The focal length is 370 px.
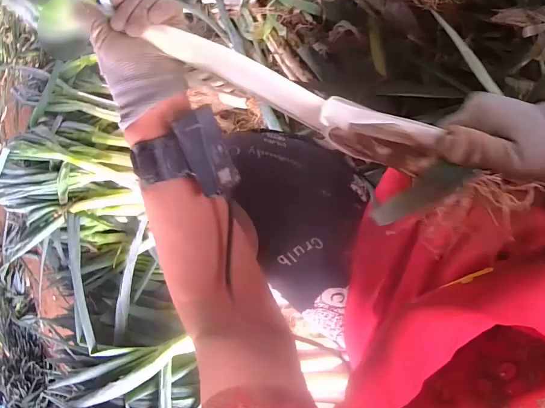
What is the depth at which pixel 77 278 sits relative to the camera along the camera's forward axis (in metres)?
0.787

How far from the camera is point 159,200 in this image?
30.6cm

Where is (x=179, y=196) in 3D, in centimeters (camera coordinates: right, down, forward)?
(-7.8, -0.4, 30.7)

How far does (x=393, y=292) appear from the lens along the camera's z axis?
37.7 centimetres

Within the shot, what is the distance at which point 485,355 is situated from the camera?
20.5cm

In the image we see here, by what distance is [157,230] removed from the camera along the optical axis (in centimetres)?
31.9

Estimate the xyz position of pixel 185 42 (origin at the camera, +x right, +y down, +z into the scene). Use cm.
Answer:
(-7.6, -12.4, 27.4)

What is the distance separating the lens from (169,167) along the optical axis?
0.300 m

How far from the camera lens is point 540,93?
1.481 ft

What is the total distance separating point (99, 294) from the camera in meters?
0.922

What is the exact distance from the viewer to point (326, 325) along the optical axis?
0.407 metres

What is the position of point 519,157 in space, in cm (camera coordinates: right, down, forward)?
(16.4, -2.7, 20.8)
